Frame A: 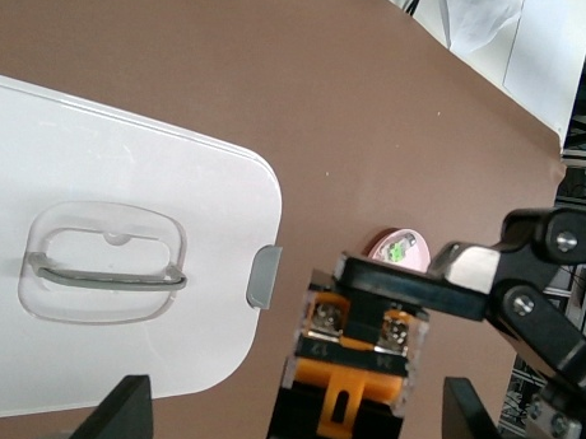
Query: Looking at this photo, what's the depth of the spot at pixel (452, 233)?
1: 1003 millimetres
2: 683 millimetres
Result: 1
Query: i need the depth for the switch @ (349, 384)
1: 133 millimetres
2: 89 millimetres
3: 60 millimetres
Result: 2
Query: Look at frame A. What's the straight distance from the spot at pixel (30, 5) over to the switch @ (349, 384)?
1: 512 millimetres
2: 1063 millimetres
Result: 1
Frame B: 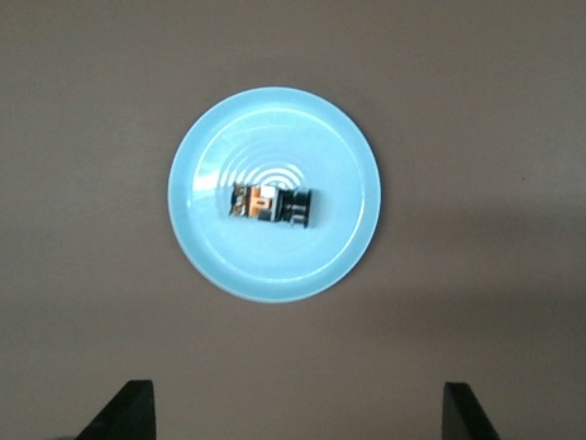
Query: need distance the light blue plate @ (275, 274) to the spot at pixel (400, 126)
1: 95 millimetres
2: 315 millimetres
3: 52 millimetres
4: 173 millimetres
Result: 4
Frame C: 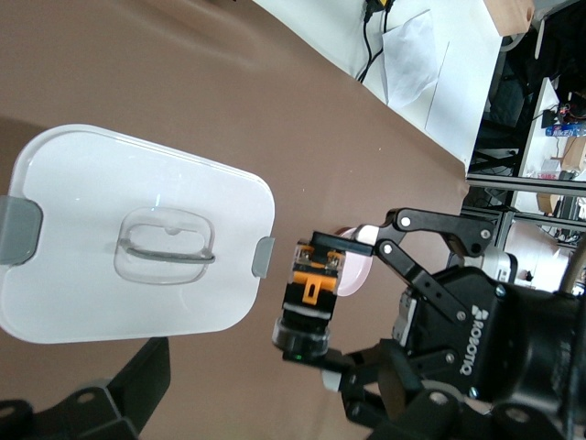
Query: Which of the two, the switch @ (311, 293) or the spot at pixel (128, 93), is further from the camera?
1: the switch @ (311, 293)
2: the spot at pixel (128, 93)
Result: 2
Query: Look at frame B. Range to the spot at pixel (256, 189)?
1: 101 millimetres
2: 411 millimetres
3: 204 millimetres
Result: 2
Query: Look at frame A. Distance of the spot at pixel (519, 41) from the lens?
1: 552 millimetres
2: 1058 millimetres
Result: 2
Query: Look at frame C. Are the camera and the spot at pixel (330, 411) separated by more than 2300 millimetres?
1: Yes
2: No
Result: 2
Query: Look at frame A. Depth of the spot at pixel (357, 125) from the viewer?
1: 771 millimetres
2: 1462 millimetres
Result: 1
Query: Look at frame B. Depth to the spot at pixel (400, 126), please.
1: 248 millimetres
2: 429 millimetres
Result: 2
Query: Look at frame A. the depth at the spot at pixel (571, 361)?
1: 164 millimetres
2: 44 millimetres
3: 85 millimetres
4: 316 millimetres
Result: 3
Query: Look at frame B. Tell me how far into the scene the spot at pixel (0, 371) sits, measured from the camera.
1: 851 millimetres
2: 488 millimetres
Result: 2
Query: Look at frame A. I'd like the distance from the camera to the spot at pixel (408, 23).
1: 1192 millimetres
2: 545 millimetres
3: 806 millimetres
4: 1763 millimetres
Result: 3
